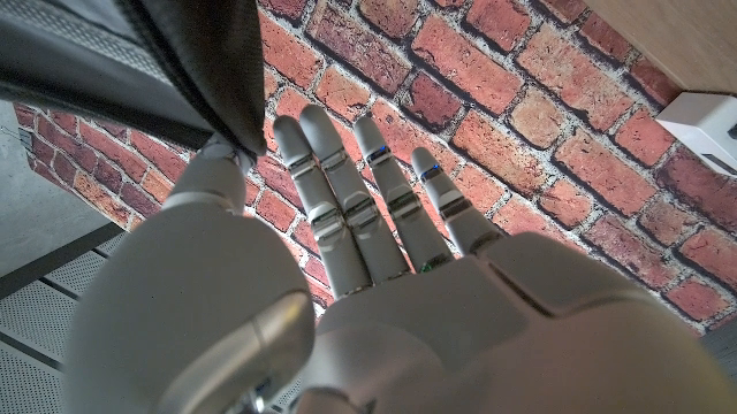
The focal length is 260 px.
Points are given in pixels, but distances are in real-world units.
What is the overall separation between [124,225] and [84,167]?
0.167 m

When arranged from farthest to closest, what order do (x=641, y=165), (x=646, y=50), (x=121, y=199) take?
1. (x=121, y=199)
2. (x=641, y=165)
3. (x=646, y=50)

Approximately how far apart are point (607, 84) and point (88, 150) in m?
1.090

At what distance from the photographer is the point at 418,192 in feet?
1.585

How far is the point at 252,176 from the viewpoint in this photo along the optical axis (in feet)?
1.817

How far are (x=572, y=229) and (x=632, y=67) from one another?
0.242 meters

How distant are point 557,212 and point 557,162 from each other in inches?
3.26

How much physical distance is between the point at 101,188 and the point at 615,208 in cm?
113.5

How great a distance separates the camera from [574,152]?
0.424 meters

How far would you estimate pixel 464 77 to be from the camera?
409 mm

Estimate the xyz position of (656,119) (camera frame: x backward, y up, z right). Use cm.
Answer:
(-39.1, 13.2, 44.8)

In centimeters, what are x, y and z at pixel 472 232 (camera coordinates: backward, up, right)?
(-10.6, -0.7, 4.5)

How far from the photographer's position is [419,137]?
0.445 metres

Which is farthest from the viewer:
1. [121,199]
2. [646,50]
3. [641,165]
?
[121,199]

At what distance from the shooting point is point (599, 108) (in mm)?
400

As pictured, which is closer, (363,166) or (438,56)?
(438,56)

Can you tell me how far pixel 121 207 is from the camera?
0.664 meters

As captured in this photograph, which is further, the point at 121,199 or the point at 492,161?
the point at 121,199

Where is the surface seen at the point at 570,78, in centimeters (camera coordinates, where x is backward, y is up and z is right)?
(-39.2, 19.0, 31.8)

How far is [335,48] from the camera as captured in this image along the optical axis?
423 millimetres

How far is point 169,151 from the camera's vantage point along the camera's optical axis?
58.2cm

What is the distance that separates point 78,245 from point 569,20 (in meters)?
1.854

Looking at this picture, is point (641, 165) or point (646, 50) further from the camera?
point (641, 165)
